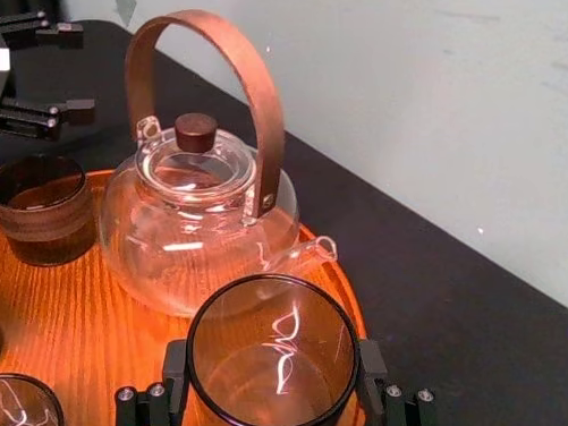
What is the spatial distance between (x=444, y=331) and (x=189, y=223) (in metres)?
0.202

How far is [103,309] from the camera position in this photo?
30.8 centimetres

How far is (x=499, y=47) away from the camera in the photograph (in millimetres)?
337

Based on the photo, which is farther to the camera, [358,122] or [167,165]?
[358,122]

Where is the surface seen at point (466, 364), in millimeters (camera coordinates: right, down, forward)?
(125, 105, 312)

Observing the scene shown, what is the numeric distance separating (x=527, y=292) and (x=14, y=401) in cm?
37.0

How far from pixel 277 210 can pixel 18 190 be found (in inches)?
8.12

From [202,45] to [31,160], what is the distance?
35.0 cm

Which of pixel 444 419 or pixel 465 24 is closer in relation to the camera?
pixel 444 419

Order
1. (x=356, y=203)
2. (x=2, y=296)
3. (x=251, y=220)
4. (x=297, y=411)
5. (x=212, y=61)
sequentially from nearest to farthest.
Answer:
(x=297, y=411)
(x=251, y=220)
(x=2, y=296)
(x=356, y=203)
(x=212, y=61)

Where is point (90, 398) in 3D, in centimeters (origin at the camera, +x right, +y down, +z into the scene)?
(-11.7, 11.2, 25.8)

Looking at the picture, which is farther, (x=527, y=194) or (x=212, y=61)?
(x=212, y=61)

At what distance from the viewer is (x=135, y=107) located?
309 millimetres

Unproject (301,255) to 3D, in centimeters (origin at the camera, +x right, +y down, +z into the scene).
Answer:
(1.0, 2.5, 26.7)

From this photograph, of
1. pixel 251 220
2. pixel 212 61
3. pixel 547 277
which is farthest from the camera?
pixel 212 61

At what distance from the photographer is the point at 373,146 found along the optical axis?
1.508 ft

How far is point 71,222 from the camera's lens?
317 millimetres

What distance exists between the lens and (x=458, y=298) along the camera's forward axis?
1.176 feet

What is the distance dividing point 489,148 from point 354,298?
0.170 meters

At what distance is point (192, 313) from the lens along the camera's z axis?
0.295 metres

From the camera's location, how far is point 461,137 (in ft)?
1.268

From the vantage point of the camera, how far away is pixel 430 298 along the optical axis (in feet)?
1.164

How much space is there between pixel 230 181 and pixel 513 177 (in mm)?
234
